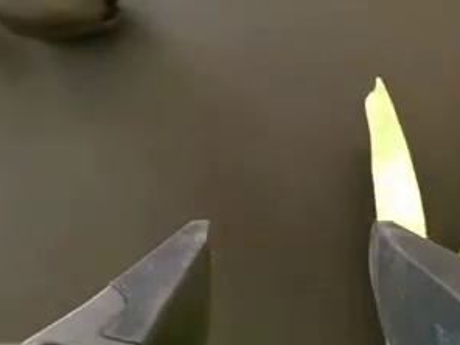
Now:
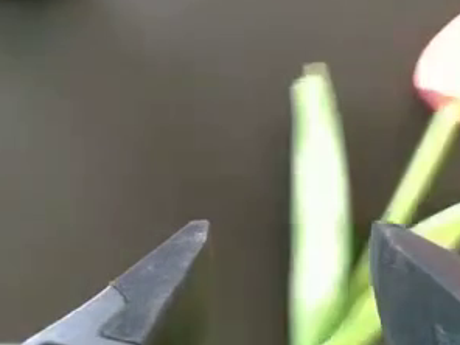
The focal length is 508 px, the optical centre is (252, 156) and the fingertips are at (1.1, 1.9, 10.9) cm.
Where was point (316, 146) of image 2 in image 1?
[387, 158]
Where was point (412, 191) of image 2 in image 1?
out of view
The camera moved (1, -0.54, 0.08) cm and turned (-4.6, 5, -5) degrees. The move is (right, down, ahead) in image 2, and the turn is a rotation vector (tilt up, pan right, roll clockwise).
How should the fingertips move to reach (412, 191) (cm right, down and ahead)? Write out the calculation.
Match in image 1: out of view, so can't triangulate
Depth by eye ≈ 16.7 cm
Right of the camera = (x - centre x) · depth / focal length = (412 - 252) · 16.7 / 508 = 5.3 cm
Down from the camera = (y - centre y) · depth / focal length = (191 - 156) · 16.7 / 508 = 1.2 cm
Offset = (right, down, depth) - fingertips = (5.3, 1.2, 16.7) - (1.1, 1.9, 10.9) = (4.2, -0.7, 5.8) cm
If I closed now, would that point be between the fingertips? no
